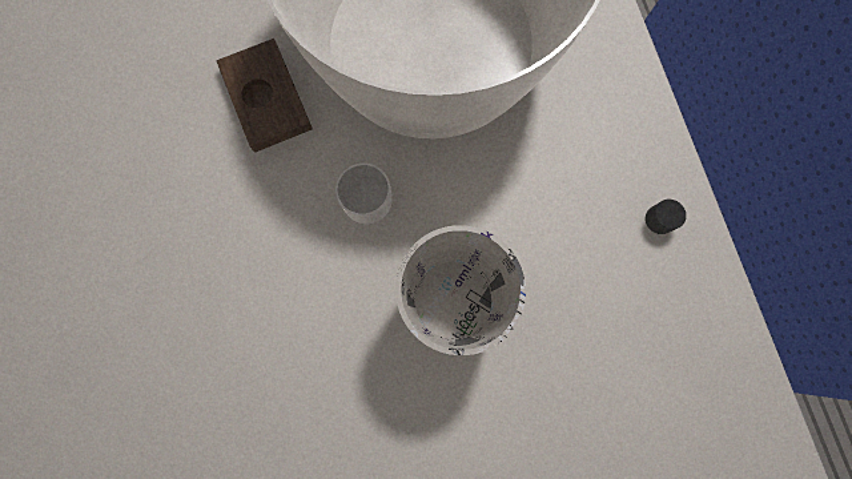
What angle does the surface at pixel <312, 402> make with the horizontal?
~0 degrees

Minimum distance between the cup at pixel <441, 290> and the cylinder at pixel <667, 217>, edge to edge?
~6 inches

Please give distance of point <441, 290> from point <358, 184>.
~5 inches

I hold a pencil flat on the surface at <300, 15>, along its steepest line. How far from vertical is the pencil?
~12 degrees

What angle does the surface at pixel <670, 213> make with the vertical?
~90 degrees

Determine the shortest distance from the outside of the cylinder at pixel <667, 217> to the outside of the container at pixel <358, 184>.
~9 inches

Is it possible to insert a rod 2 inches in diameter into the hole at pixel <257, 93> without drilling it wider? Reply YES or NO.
NO

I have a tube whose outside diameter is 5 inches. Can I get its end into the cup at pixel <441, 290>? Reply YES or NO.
NO

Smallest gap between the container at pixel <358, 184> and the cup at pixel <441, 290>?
~2 inches

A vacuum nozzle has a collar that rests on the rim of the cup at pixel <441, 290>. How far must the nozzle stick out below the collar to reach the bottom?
~4 inches

